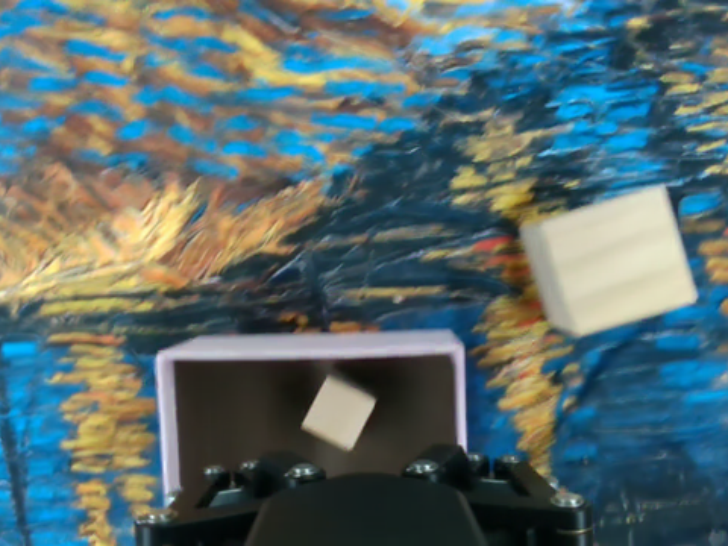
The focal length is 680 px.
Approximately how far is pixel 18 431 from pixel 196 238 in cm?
15.5

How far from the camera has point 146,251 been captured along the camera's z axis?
1.298 feet

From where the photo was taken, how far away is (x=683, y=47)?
0.38 metres

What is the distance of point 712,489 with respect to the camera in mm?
392

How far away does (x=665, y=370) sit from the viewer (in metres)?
0.39

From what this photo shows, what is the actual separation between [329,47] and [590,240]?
0.18 meters

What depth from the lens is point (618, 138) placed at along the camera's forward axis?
1.262 ft

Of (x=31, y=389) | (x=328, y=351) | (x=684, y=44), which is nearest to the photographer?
(x=328, y=351)

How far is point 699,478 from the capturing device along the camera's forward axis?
1.285 ft

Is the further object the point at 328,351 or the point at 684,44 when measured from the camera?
the point at 684,44

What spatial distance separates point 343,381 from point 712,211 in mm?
227

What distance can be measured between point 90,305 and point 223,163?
0.11 meters

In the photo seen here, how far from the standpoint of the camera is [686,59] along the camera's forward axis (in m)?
0.38

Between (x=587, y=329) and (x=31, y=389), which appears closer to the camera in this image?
(x=587, y=329)

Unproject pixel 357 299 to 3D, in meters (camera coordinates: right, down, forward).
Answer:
(-0.004, 0.015, 0.393)

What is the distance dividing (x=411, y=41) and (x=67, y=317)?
253mm

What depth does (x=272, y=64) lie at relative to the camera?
1.275 feet

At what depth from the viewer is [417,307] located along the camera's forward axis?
393mm

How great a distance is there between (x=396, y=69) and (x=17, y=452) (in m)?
0.31

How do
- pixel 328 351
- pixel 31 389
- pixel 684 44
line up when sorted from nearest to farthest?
pixel 328 351 → pixel 684 44 → pixel 31 389

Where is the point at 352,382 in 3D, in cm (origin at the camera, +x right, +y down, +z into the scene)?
(-0.6, 6.3, 38.8)

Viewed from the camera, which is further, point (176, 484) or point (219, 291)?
point (219, 291)

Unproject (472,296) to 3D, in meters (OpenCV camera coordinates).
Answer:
(0.062, 0.013, 0.391)
